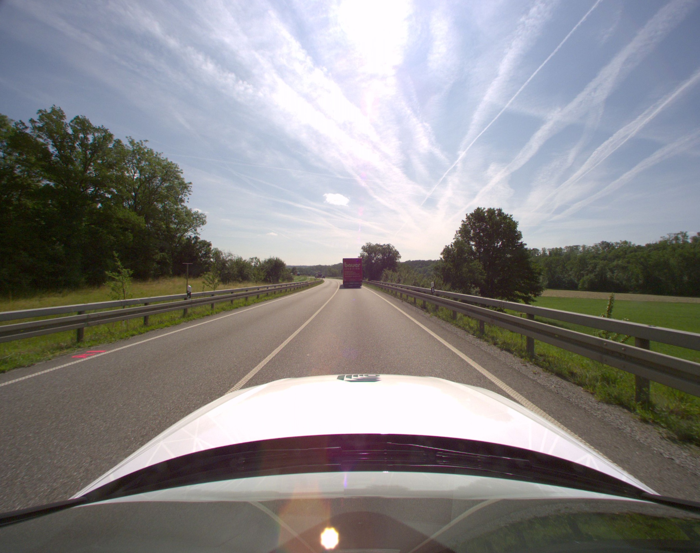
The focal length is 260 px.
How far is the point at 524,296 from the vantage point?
165ft

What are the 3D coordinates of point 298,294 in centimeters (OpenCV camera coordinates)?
(-491, 166, 2267)

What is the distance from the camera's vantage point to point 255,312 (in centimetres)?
1110

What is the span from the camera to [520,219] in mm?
53017

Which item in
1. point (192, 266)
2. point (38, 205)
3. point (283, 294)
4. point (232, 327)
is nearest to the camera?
point (232, 327)

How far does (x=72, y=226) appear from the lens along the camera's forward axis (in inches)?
1142

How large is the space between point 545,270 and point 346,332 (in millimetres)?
57880

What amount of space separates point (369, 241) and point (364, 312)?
50.4m

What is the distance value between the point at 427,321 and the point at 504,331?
2116 mm

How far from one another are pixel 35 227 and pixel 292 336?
40.7 metres

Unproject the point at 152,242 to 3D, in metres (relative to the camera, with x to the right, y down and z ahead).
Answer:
(-32.19, -5.06, 41.63)

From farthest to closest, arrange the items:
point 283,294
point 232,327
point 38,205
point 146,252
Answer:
point 146,252
point 38,205
point 283,294
point 232,327

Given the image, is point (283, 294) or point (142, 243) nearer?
point (283, 294)

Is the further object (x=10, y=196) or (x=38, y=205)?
(x=38, y=205)

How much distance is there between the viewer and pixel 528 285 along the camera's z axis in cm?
5250

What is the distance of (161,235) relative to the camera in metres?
50.1

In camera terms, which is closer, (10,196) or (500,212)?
(10,196)

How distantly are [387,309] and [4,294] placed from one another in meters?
35.7

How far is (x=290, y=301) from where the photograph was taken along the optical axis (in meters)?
15.9

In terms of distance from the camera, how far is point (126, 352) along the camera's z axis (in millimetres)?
5367

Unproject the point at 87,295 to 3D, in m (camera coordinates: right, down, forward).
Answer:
(-27.63, 2.13, 27.05)

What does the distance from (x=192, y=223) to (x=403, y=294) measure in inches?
1852

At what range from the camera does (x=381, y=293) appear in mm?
21289
